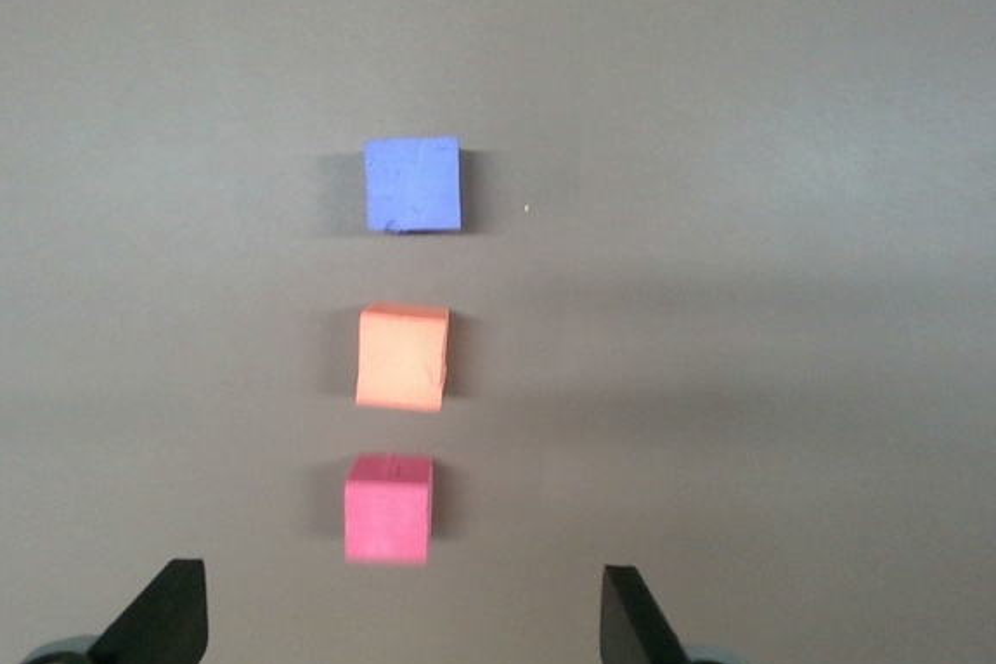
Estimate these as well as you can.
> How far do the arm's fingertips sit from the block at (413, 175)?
12.9 inches away.
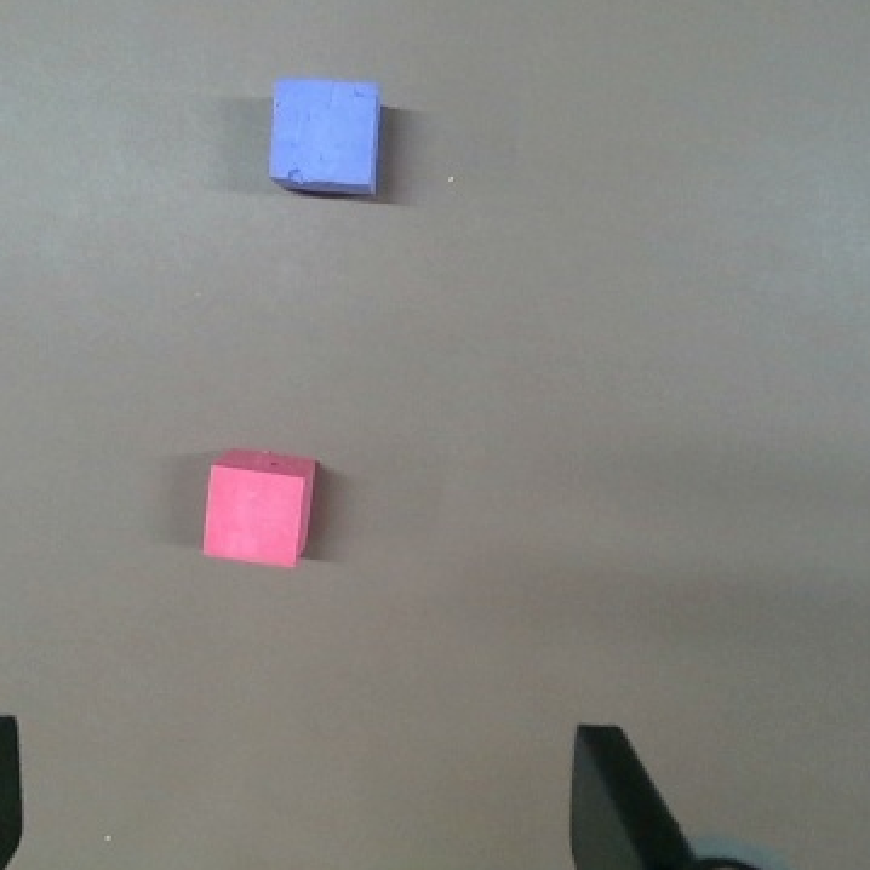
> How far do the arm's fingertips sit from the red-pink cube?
16.8 inches away.
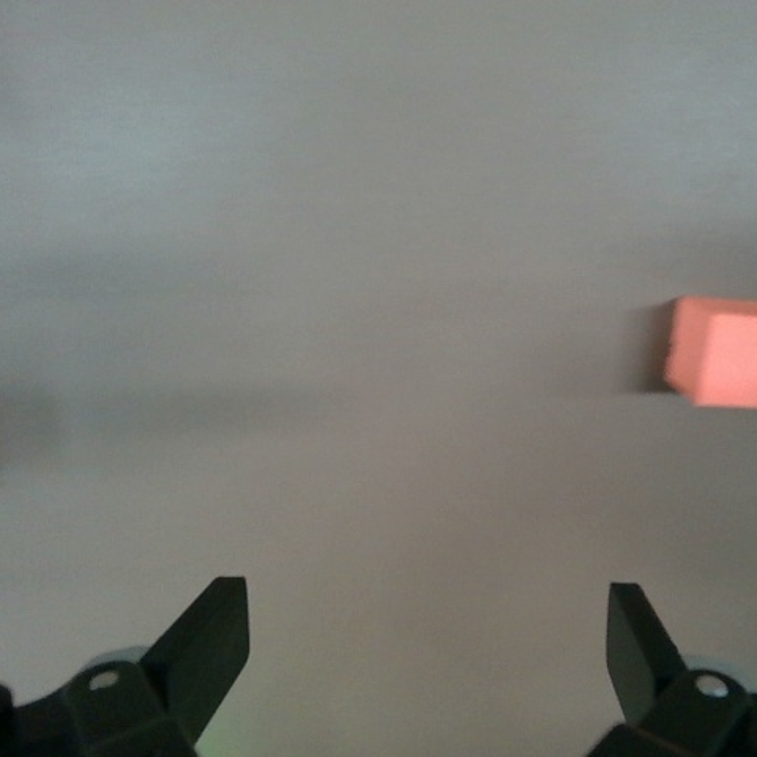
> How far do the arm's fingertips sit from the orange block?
12.0 inches away.
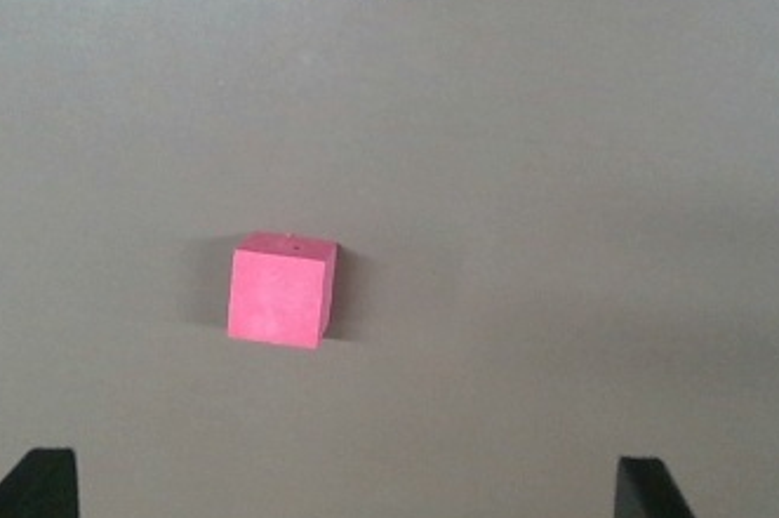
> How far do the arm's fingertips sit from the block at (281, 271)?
16.9 inches away.
